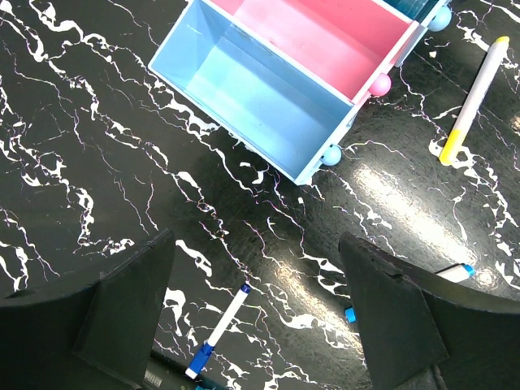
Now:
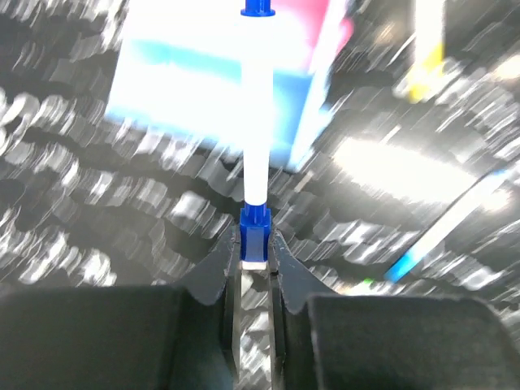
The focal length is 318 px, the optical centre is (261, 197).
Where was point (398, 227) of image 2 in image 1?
hidden
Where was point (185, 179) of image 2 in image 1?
[202, 149]
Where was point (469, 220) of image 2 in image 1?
hidden
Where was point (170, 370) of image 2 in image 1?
on the gripper
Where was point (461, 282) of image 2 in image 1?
hidden
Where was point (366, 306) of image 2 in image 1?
on the gripper
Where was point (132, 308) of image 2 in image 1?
on the gripper
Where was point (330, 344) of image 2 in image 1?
on the gripper
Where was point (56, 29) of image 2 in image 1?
out of view
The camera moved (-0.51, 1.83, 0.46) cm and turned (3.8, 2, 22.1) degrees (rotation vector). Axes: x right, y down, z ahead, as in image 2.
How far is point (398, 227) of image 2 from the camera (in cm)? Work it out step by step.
In image 1: hidden, so can't triangulate
Depth ≈ 30.2 cm
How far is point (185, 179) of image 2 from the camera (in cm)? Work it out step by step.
In image 1: (202, 149)
Lens distortion: small
Corrected for the turn = (202, 149) rotated by (-3.8, -2, -22.1) degrees = (181, 197)
Disparity in y = 197 − 179 = 18 px
Pixels from centre = 197 − 197 = 0 px
Depth = (focal length × move down − pixels from centre × move ahead) ÷ disparity = (318 × 1.83 − 0 × 0.46) ÷ 18 = (581.94 − 0) ÷ 18 = 581.94 ÷ 18 = 32.3 cm
